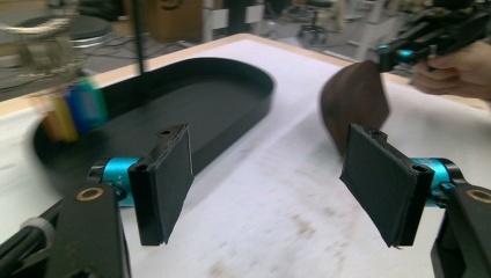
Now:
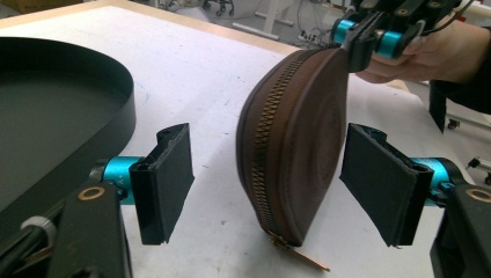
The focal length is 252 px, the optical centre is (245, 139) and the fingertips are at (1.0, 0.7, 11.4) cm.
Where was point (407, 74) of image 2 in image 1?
[460, 91]
